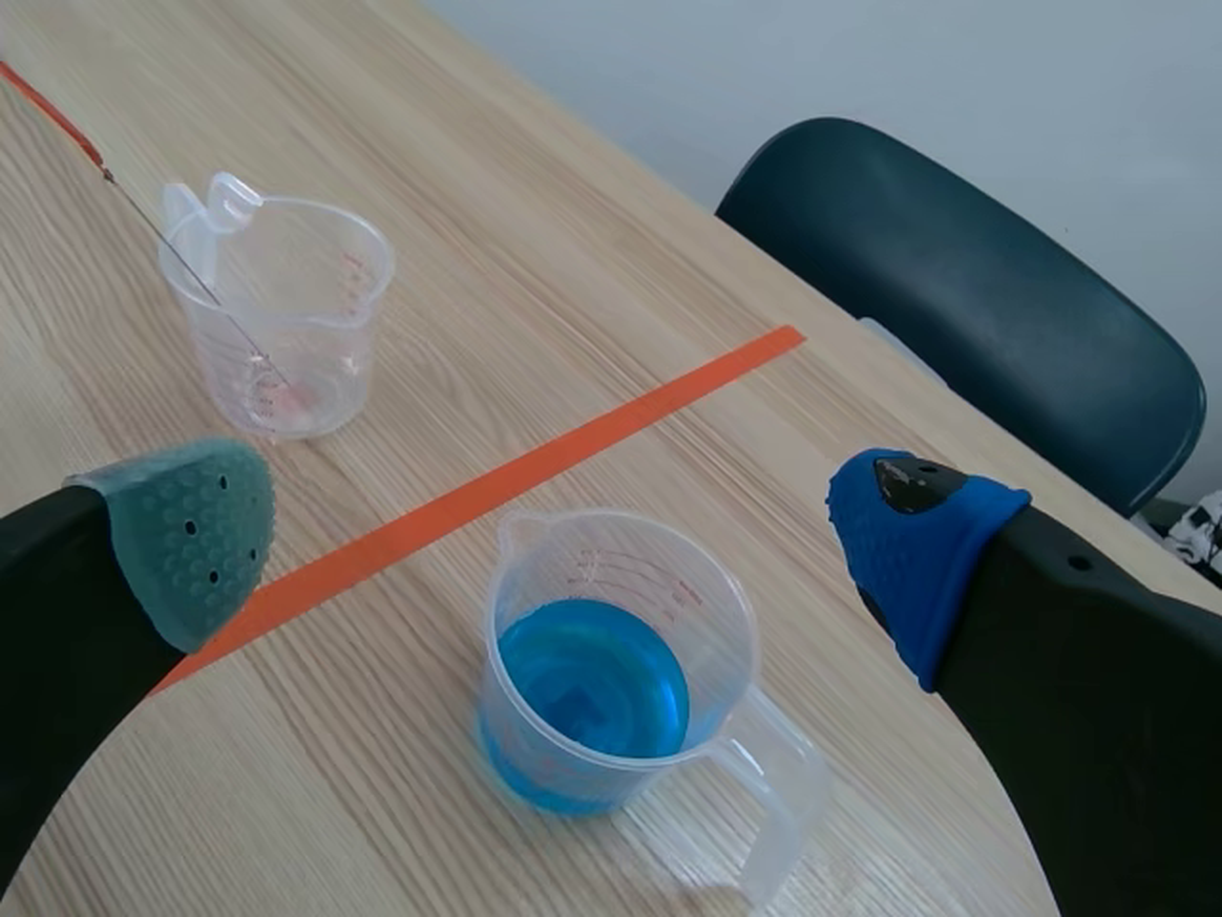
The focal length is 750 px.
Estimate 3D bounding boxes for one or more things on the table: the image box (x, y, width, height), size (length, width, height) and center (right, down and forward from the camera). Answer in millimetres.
1. clear plastic measuring cup: [479, 510, 352, 396], [151, 86, 86], [20, 92, 281] mm

